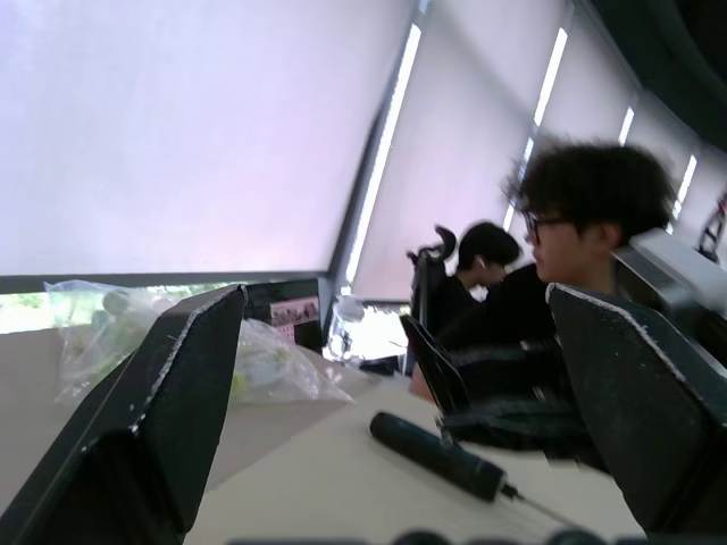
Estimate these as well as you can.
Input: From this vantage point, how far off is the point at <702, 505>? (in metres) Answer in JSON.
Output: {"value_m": 0.062}
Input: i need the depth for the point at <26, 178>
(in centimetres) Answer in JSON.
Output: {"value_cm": 71.9}
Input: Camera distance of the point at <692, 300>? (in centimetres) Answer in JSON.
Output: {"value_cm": 16.9}
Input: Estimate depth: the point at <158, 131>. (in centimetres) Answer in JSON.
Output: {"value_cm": 92.7}
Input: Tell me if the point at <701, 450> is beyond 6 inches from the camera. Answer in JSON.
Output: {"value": false}
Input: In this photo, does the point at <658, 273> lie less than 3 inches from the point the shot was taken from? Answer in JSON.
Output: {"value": false}
